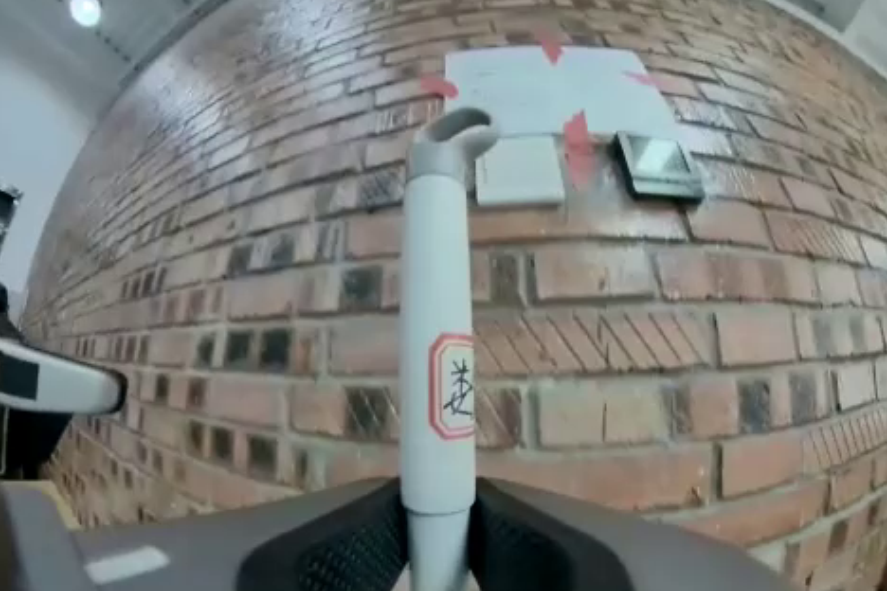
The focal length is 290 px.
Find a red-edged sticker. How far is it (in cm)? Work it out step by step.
Pixel: (450, 358)
Edges: (451, 334), (451, 438)
Apparent span = 438 - 334 = 104 px
Actual span ≈ 3.4 cm
Distance = focal length × actual span / apparent span = 290 × 3.4 / 104 = 9.5 cm
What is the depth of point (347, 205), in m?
0.31
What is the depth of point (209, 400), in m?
0.31
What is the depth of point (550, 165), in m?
0.26
